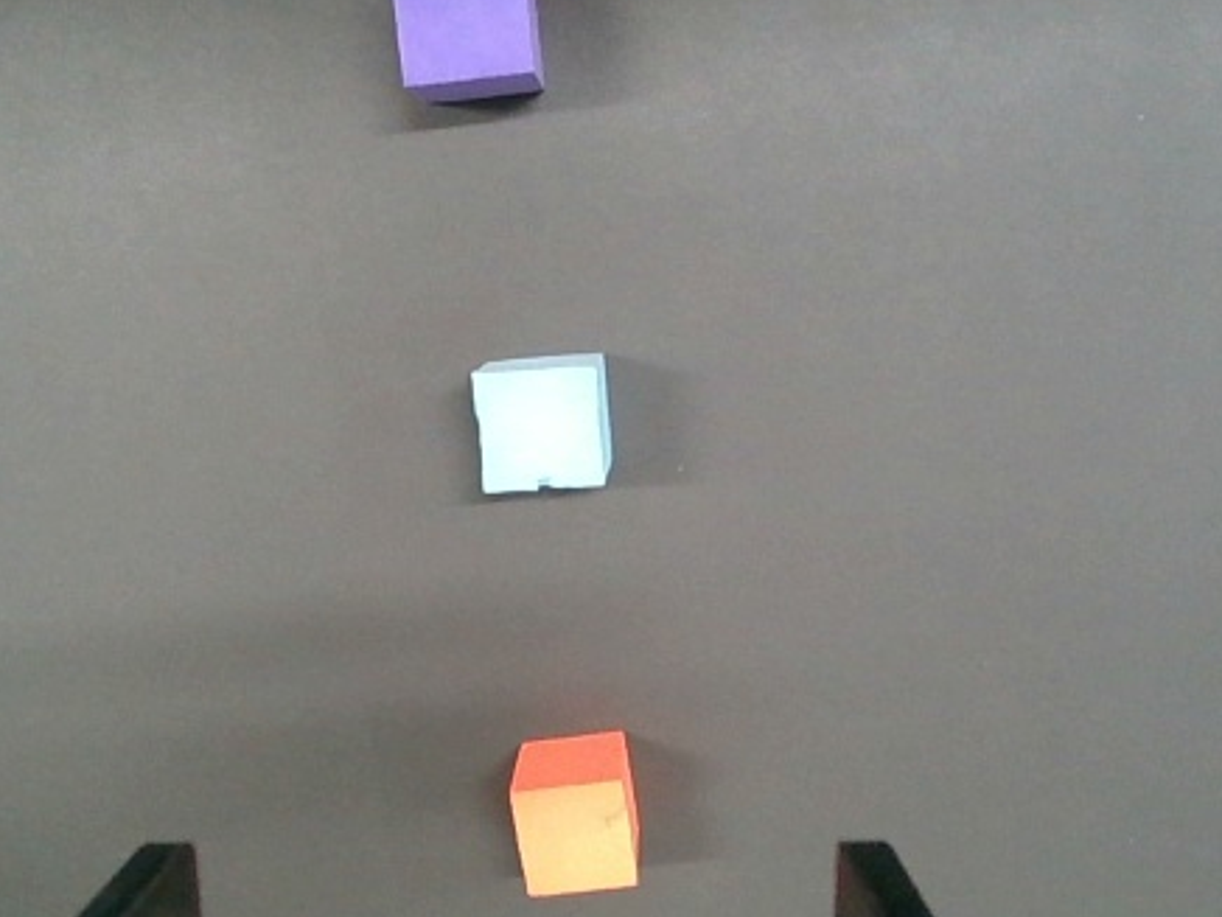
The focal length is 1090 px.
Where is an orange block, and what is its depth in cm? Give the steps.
Location: (575, 817)
Opposite edges: (566, 739), (583, 889)
Size in the image = √((583 − 566)² + (889 − 739)²) = 151 px
Physical size ≈ 8.1 cm
Distance from the camera = focal length × physical size / size in the image = 1090 × 8.1 / 151 = 58.5 cm
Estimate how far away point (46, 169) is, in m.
0.571
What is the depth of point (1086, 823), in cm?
61.4
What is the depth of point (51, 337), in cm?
59.1
